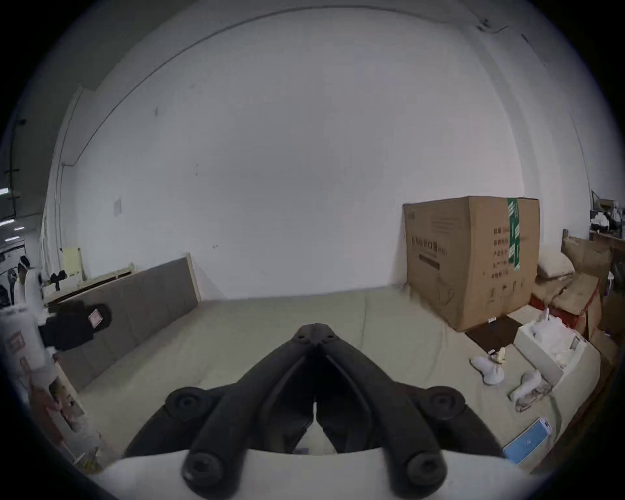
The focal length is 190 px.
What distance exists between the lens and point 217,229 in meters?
1.158

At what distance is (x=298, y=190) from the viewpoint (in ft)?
3.513

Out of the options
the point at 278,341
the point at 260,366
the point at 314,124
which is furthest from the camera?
the point at 314,124

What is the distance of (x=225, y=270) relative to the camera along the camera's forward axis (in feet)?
3.953

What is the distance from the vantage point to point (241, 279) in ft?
3.955

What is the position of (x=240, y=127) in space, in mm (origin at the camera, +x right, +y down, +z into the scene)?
(-492, -838, 1016)

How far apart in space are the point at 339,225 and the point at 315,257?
247mm

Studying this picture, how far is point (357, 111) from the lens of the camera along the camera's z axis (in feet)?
3.068

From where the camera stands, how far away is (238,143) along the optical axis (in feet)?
3.413

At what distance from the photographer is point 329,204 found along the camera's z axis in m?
1.072

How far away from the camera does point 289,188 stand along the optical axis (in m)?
1.074

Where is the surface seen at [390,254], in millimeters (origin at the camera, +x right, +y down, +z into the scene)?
(492, 26, 1094)

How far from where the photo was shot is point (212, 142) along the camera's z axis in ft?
3.440

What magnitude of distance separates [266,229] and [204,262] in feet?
1.830

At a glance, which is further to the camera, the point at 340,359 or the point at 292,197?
the point at 292,197

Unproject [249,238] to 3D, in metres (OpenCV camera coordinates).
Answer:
(-0.404, -0.075, 1.150)

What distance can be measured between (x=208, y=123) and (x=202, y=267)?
108.3 cm

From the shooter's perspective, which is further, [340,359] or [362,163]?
[362,163]

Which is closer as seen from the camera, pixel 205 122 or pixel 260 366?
pixel 260 366

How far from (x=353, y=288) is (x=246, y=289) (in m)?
0.723

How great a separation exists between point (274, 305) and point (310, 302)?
8.41 inches

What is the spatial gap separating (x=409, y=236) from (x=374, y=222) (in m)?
0.231

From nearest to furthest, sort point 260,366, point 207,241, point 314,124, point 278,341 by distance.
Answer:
point 260,366
point 278,341
point 314,124
point 207,241
